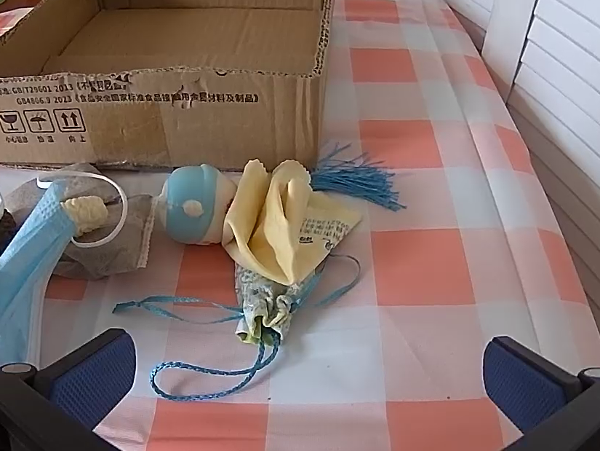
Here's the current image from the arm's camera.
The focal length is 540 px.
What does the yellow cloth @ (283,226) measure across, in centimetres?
About 6.1 centimetres.
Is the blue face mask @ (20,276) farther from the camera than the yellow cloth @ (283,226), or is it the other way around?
The yellow cloth.
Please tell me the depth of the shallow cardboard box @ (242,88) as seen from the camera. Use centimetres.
About 31.3 centimetres.
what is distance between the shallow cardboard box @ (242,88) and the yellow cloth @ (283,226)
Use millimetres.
About 93 millimetres.
